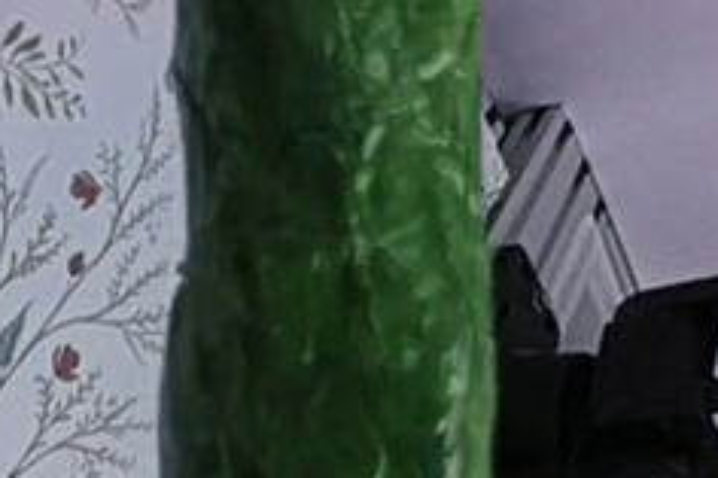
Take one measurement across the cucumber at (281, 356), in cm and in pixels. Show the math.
True span ≈ 2.3 cm
Opposite edges: (168, 362), (490, 346)
Span in the image = √((490 - 168)² + (362 - 346)²) = 322 px
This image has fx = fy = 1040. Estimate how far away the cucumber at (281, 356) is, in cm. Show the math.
Distance from the camera = focal length × true span / span in the image = 1040 × 2.3 / 322 = 7.4 cm
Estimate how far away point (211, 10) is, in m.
0.068
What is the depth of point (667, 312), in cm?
39.8
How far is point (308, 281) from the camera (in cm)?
6.9
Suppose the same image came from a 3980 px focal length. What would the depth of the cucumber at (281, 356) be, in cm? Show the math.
Distance from the camera = focal length × true span / span in the image = 3980 × 2.3 / 322 = 28.4 cm
